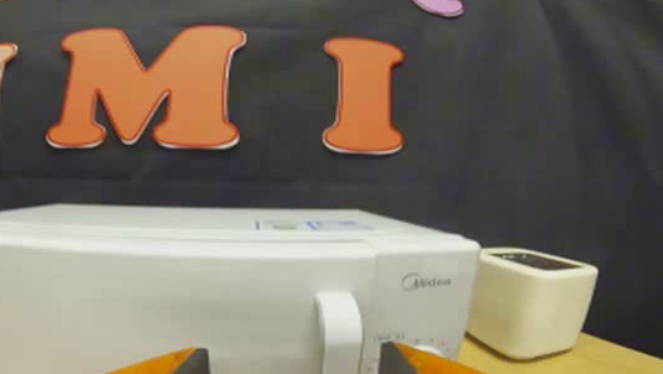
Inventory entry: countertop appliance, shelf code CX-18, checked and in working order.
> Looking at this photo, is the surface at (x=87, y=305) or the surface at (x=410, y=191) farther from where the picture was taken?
the surface at (x=410, y=191)
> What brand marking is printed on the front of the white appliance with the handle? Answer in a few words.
The Midea logo
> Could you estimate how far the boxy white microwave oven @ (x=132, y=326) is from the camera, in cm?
20.6 centimetres
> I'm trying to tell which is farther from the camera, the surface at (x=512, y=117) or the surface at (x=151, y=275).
the surface at (x=512, y=117)
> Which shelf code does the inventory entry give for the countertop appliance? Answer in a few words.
Shelf code CX-18
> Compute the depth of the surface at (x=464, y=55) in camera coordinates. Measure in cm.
91.2 centimetres
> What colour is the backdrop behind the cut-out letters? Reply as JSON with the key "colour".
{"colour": "black"}
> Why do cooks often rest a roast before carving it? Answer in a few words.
To keep the juices in
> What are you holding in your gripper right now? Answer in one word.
Nothing
